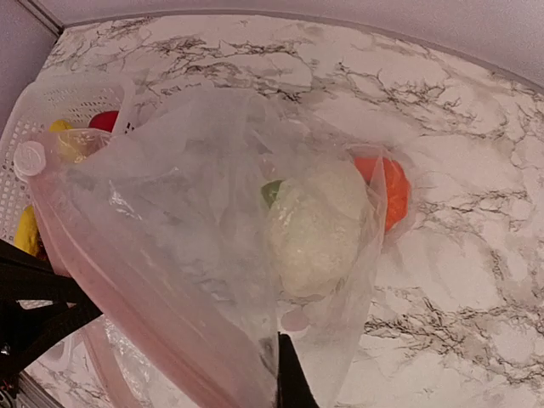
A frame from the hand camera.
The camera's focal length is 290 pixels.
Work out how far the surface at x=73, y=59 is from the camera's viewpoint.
roughly 46.6 cm
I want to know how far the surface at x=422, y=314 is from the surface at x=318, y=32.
roughly 39.1 cm
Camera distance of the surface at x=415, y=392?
roughly 25.7 cm
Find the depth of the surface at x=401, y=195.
roughly 28.2 cm
